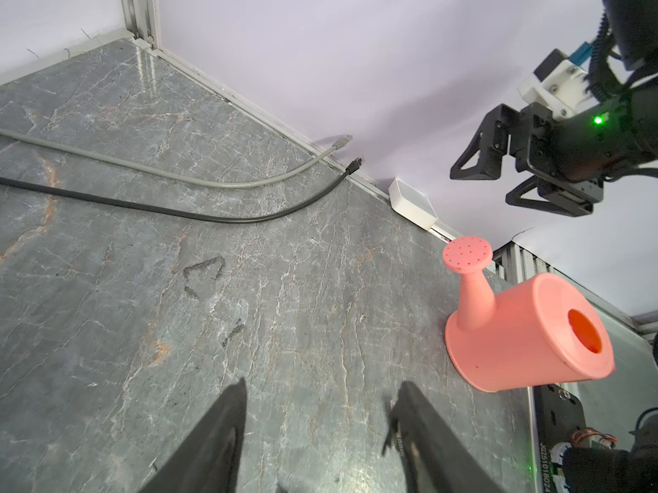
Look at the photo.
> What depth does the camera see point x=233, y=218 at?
32.1 cm.
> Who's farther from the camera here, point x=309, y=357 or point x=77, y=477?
Point x=309, y=357.
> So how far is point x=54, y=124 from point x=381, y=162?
43.9 cm.
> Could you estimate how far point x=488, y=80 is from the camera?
35.9 cm.
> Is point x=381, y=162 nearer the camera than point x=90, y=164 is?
No.
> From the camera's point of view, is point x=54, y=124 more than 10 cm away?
Yes.
